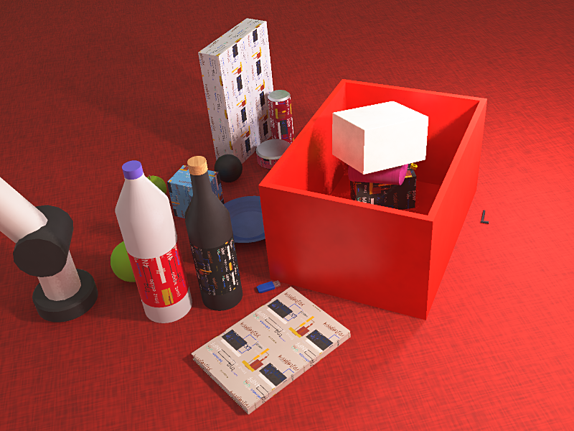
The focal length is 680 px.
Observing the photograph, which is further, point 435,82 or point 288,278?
point 435,82

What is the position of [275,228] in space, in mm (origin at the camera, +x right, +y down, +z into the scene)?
(-20, 22, 1195)

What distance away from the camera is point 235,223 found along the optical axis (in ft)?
4.661

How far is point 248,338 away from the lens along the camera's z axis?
1154 millimetres

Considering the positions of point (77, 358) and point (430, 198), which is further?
point (430, 198)

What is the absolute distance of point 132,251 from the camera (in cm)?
112.1

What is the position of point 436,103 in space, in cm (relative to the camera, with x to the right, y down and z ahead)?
(29.9, -22.4, 135.6)

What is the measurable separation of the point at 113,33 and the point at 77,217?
101.5 centimetres

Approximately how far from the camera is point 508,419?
39.78 inches

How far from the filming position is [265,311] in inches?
47.28

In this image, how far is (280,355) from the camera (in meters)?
1.119

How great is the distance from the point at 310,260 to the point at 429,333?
0.240 meters

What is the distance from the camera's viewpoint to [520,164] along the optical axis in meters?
1.513

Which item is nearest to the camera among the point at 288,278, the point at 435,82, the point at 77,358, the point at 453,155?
the point at 77,358

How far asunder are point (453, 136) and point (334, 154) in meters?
0.273

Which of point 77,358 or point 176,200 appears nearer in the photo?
point 77,358

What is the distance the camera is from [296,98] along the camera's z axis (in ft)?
6.016

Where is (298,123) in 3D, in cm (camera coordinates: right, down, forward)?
(2.8, -23.5, 173.0)

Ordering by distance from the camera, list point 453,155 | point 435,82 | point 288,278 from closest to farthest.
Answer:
1. point 288,278
2. point 453,155
3. point 435,82

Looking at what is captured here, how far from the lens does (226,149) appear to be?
1.561 m

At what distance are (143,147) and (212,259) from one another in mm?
637

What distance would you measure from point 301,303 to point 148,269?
0.276 m

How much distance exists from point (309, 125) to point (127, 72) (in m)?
0.947
